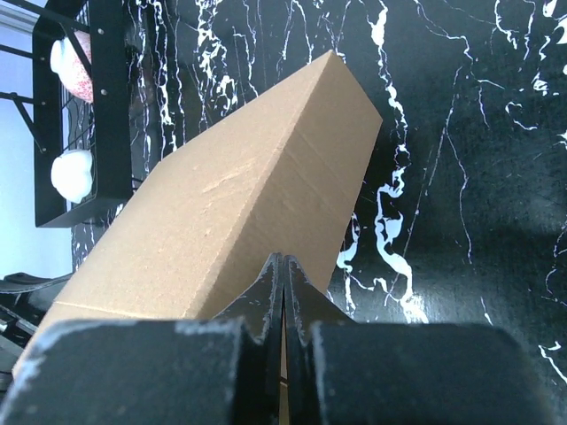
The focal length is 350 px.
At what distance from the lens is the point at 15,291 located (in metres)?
0.339

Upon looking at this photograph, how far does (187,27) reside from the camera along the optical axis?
45.1 centimetres

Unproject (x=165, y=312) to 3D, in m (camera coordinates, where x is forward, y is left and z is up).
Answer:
(0.141, 0.050, -0.039)

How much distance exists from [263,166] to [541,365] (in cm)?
19.9

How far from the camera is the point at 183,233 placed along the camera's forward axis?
7.14 inches

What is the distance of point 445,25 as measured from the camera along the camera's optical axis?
9.39 inches

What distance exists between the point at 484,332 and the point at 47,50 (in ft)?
2.937

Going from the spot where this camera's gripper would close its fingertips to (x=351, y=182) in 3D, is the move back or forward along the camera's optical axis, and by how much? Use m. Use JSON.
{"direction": "forward", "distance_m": 0.043}

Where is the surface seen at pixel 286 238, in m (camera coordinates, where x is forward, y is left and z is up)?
(0.159, 0.000, -0.010)

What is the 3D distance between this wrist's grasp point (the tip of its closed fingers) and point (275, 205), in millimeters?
25

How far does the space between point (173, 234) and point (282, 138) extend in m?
0.081

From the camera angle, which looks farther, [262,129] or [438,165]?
[438,165]

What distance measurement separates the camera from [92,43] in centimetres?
48.6

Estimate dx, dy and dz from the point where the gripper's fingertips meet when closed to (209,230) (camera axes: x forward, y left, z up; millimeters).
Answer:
(11, 34, 13)

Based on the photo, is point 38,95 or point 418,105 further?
point 38,95

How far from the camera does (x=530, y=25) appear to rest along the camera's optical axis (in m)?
0.207

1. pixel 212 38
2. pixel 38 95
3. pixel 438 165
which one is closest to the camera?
pixel 438 165

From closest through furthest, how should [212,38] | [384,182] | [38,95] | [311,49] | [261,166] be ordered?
[261,166]
[384,182]
[311,49]
[212,38]
[38,95]

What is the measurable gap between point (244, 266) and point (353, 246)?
159 millimetres

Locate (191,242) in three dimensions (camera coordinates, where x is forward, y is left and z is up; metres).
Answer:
(0.166, 0.046, -0.012)

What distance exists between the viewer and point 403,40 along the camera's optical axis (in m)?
0.258

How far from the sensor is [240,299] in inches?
3.72

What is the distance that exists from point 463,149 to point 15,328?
42.6 centimetres

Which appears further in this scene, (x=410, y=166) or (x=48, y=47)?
(x=48, y=47)

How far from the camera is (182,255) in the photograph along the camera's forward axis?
0.164m

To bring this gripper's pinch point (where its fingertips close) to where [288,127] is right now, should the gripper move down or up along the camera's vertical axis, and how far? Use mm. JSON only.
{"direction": "up", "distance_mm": 63}

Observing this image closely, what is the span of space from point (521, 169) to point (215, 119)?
0.313 meters
